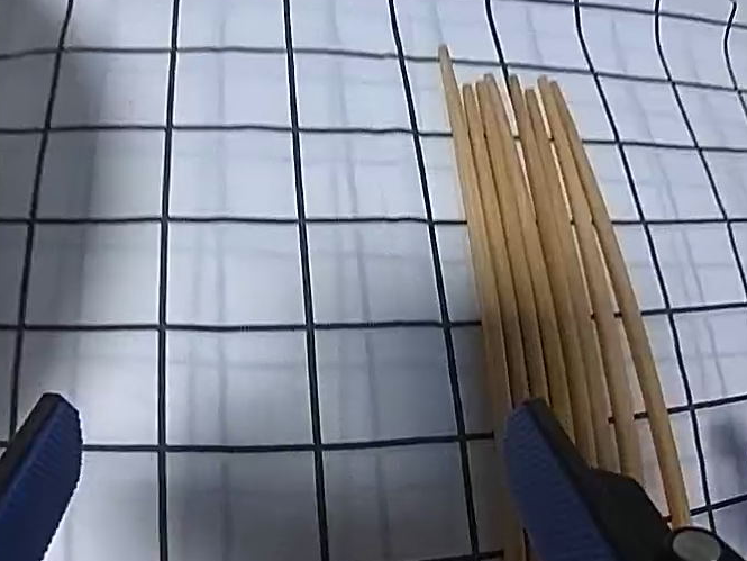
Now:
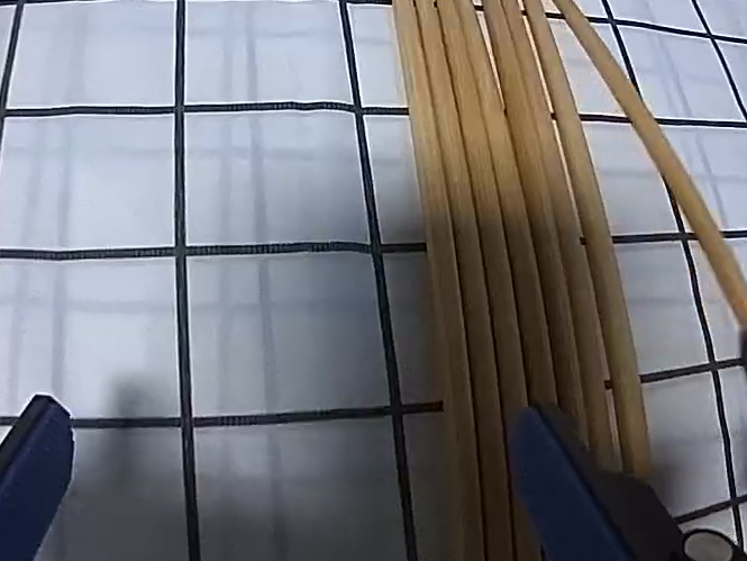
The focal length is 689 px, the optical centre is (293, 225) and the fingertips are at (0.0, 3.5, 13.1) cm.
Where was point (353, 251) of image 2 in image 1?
[430, 326]
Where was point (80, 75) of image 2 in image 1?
[224, 192]
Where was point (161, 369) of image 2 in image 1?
[295, 410]
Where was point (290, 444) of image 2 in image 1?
[390, 462]
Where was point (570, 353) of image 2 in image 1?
[584, 396]
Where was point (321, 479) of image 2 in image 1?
[412, 487]
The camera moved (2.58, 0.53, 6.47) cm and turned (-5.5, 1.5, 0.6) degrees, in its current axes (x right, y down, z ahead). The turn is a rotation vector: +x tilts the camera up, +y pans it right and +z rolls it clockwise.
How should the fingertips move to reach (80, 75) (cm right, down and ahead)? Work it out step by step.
In image 1: (224, 192)
Lens distortion: too large to triangulate
Depth ~ 17.4 cm
Right of the camera ~ -5.7 cm
Down from the camera ~ -4.0 cm
Offset = (right, down, depth) - fingertips = (-5.7, -4.0, 17.4) - (0.0, 3.5, 13.1) = (-5.7, -7.5, 4.3) cm
Between the fingers? no
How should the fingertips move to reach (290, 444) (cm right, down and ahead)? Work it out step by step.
In image 1: (390, 462)
Lens distortion: too large to triangulate
Depth ~ 14.4 cm
Right of the camera ~ -0.1 cm
Down from the camera ~ 4.8 cm
Offset = (right, down, depth) - fingertips = (-0.1, 4.8, 14.4) - (0.0, 3.5, 13.1) = (-0.1, 1.3, 1.3) cm
Between the fingers? maybe
